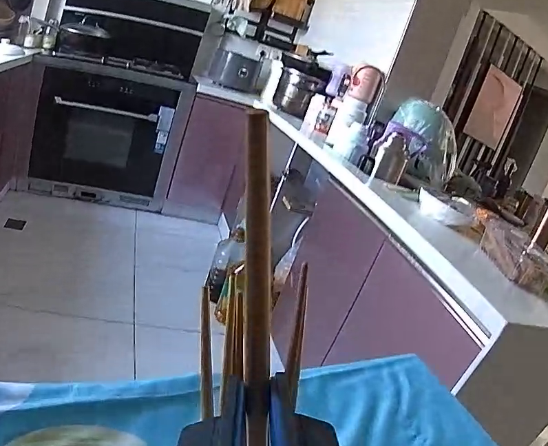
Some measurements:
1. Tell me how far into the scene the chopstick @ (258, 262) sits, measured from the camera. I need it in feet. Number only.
0.4
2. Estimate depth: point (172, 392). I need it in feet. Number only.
1.2
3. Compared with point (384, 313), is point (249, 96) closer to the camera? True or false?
False
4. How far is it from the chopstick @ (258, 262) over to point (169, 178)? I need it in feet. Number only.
7.6
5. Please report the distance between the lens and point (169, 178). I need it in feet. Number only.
7.7
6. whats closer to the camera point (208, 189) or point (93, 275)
point (93, 275)
